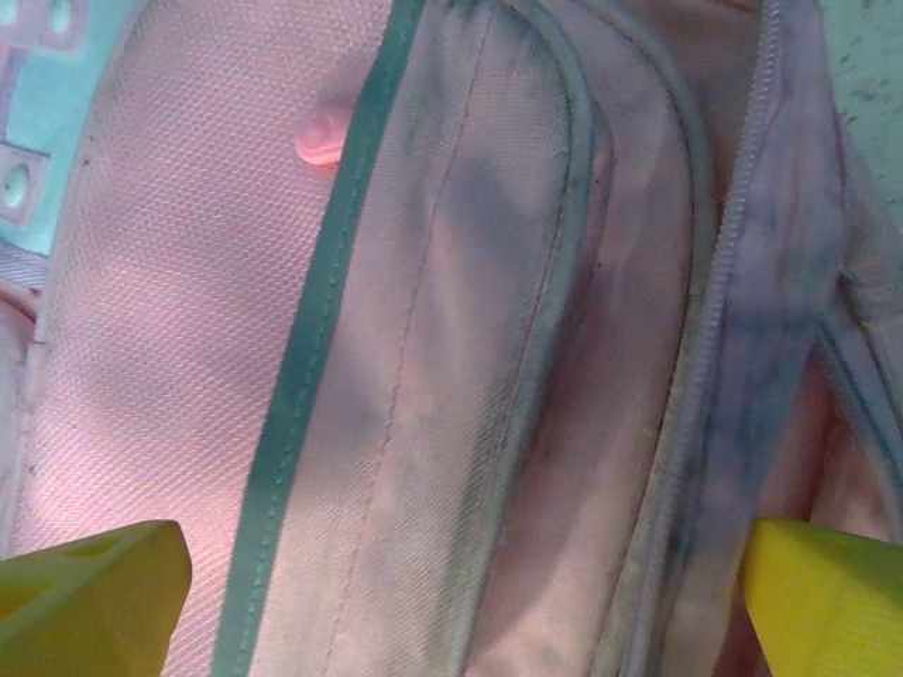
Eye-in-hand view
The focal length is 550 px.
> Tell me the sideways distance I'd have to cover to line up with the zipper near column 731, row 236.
right 0.046 meters
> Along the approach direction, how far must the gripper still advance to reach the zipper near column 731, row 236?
0.024 meters
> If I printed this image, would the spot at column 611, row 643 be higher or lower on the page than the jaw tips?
lower
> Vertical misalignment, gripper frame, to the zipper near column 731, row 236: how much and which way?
up 0.047 meters
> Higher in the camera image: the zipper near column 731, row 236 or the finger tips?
the zipper near column 731, row 236
